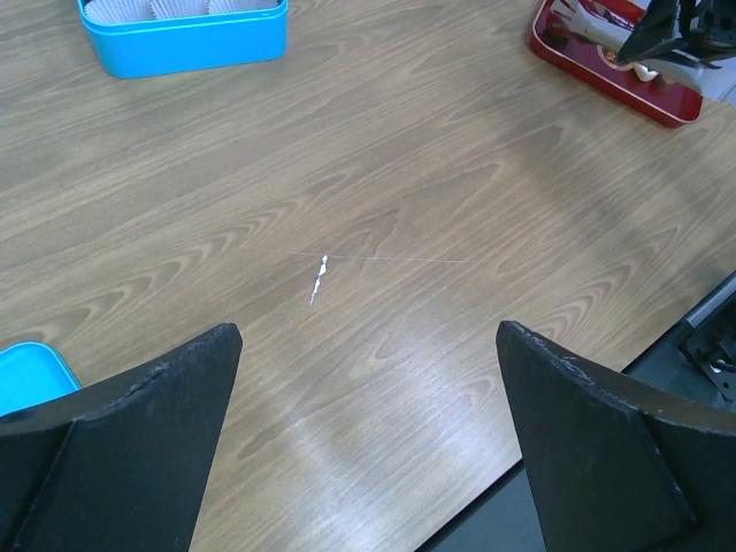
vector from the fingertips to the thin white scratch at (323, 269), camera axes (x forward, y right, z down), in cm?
[26.3, -4.2, -2.7]

